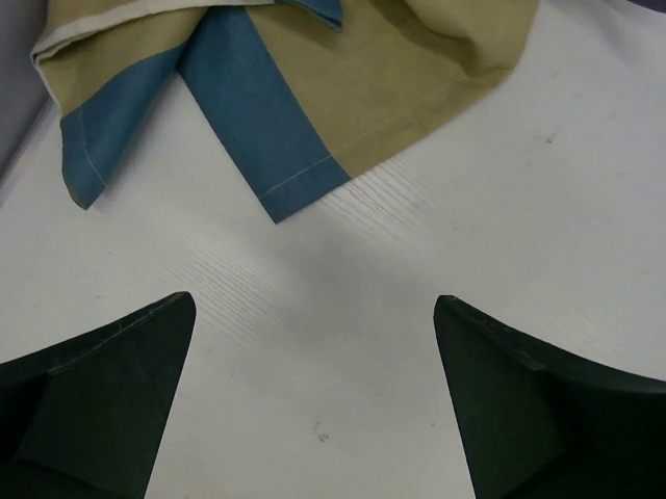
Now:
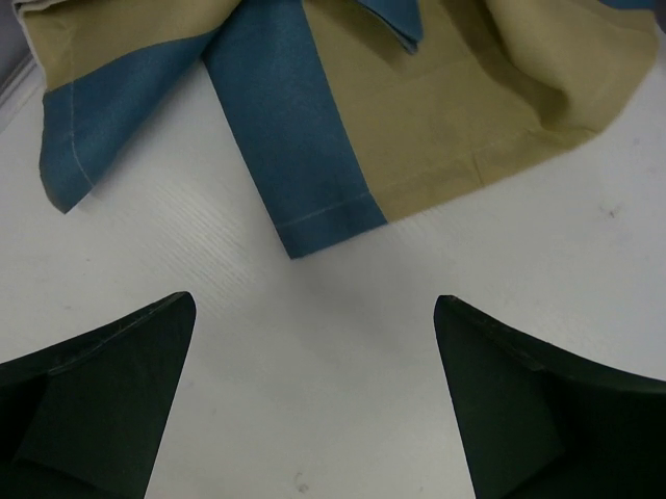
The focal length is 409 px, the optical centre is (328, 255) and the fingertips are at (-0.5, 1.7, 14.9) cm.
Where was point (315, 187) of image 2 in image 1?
[284, 158]
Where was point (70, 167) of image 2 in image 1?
[86, 170]
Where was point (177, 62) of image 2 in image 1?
[156, 73]
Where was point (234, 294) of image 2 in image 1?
[233, 263]
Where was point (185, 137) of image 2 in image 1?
[174, 136]
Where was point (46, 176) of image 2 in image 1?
[68, 180]
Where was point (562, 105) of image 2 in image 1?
[473, 51]
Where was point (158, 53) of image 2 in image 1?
[141, 67]
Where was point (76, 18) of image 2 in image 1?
[77, 57]
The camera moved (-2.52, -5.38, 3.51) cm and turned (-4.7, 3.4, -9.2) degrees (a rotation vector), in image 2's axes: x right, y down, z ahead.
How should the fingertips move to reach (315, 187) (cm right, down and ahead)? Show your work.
Match in image 1: (284, 158)
Lens distortion: small
Without the rotation = (284, 158) rotated by (4.7, -3.4, 9.2) degrees = (277, 113)
Shift in y = 113 - 187 = -74 px
Pixels from centre = 113 - 255 = -142 px
Depth = (focal length * move down - pixels from centre * move ahead) / shift = (409 * (-5.38) - (-142) * 3.51) / (-74) = (-2200.42 - (-498.42)) / (-74) = -1702 / (-74) = 23.0 cm
Right of the camera = (x - centre x) * depth / focal length = (315 - 328) * 23.0 / 409 = -0.7 cm
Down from the camera = (y - centre y) * depth / focal length = (187 - 255) * 23.0 / 409 = -3.8 cm
Offset = (right, down, depth) - fingertips = (-0.7, -3.8, 23.0) - (-0.5, 1.7, 14.9) = (-0.2, -5.5, 8.1) cm
Between the fingers? no
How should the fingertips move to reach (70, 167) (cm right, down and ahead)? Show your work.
Match in image 1: (86, 170)
Lens distortion: small
Without the rotation = (86, 170) rotated by (4.7, -3.4, 9.2) degrees = (66, 88)
Shift in y = 88 - 167 = -79 px
Pixels from centre = 88 - 255 = -167 px
Depth = (focal length * move down - pixels from centre * move ahead) / shift = (409 * (-5.38) - (-167) * 3.51) / (-79) = (-2200.42 - (-586.17)) / (-79) = -1614.25 / (-79) = 20.4 cm
Right of the camera ≈ -13.1 cm
Down from the camera ≈ -4.5 cm
Offset = (right, down, depth) - fingertips = (-13.1, -4.5, 20.4) - (-0.5, 1.7, 14.9) = (-12.6, -6.2, 5.5) cm
Between the fingers? no
